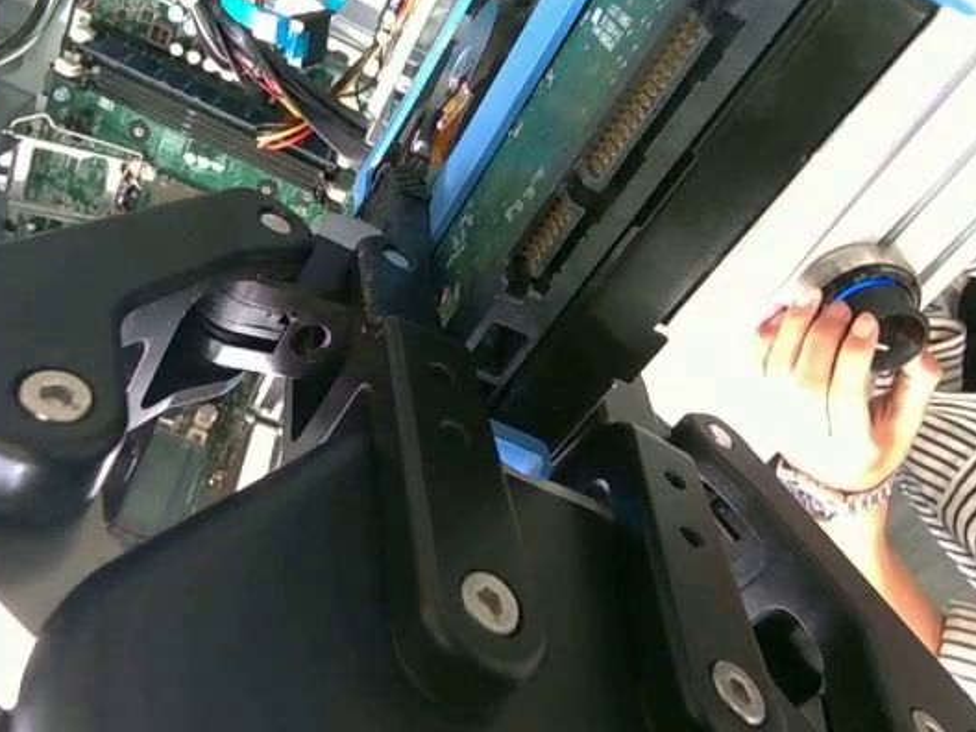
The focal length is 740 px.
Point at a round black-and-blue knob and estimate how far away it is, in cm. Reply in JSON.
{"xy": [867, 298], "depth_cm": 42.4}
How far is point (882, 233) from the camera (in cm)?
44.3
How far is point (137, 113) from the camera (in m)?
0.388
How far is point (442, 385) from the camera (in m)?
0.088
